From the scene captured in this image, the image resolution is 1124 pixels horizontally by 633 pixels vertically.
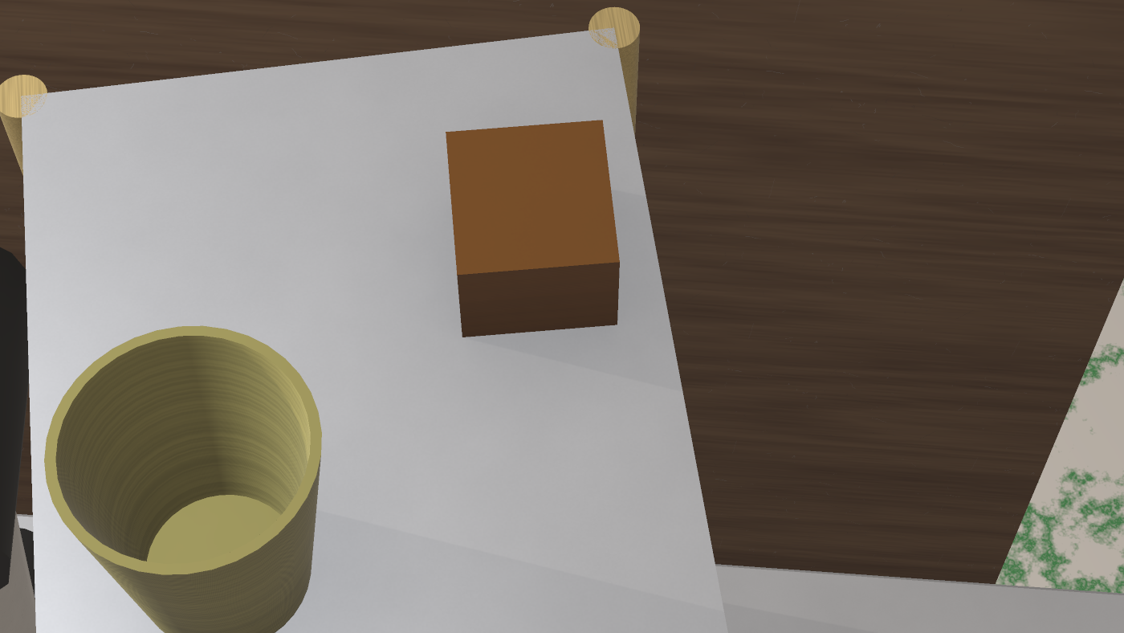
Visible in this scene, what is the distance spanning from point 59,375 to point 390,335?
102mm

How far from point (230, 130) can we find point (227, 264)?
0.05 metres

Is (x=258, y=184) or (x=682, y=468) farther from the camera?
(x=258, y=184)

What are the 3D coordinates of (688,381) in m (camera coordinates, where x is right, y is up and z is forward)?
(0.087, -0.045, 1.561)

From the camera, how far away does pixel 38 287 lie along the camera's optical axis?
2.341 feet

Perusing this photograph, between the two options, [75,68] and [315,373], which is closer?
[315,373]

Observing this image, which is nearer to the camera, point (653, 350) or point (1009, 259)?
point (653, 350)

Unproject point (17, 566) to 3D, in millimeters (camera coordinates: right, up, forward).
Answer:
(-220, -101, 916)

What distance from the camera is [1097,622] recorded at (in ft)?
3.89

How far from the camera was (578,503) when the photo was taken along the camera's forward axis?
67.6cm

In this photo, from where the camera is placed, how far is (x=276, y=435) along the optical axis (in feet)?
2.09

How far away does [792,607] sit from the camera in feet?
3.90

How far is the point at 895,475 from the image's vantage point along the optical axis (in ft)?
5.46

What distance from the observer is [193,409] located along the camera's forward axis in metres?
0.64

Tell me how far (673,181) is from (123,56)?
12.90 inches

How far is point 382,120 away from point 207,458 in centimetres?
14.3

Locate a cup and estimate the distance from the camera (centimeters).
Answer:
(193, 477), 66.3 centimeters

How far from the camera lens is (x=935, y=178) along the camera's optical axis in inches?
51.95
